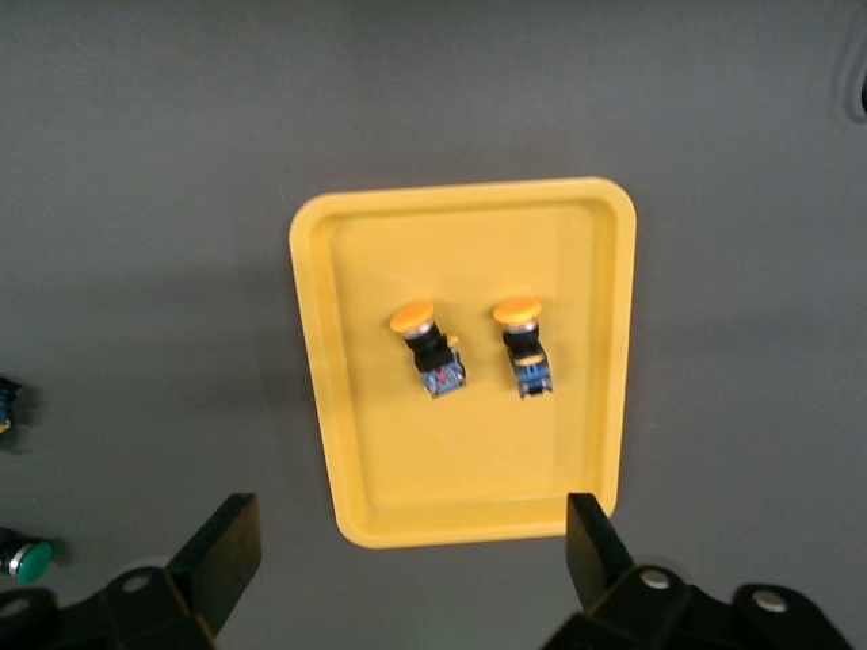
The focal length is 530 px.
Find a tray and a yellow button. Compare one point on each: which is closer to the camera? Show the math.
Tray: at (477, 463), depth ≈ 50.5 cm
Yellow button: at (512, 312), depth ≈ 42.2 cm
Compare the depths: 42.2 < 50.5
Answer: yellow button
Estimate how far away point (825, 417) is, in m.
0.500
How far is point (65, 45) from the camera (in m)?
0.375
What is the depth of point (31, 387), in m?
0.467
